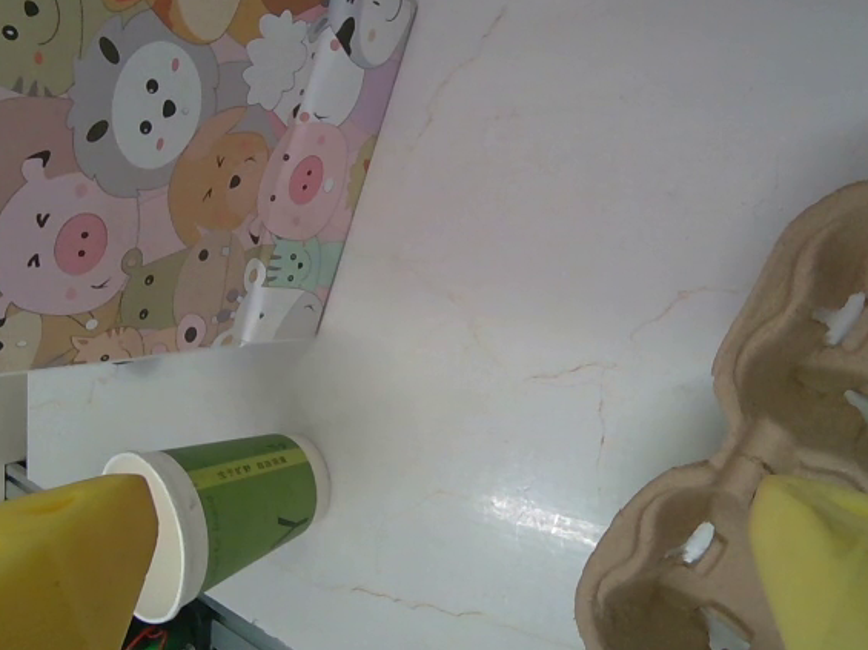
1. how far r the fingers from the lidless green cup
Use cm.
26.5 cm.
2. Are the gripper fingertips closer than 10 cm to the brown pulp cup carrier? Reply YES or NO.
NO.
